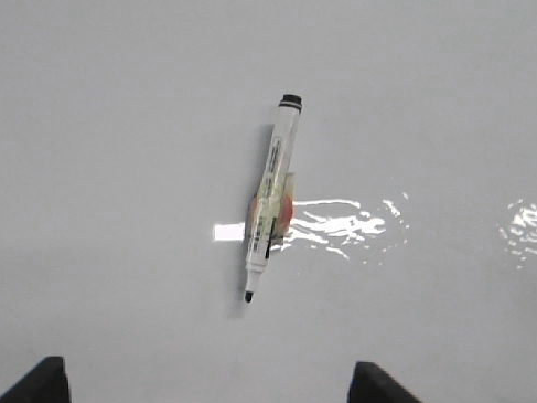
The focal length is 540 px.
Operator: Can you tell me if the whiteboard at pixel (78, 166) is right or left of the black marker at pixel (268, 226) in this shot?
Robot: left
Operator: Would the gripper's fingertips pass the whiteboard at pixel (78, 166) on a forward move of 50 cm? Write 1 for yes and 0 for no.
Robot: 1
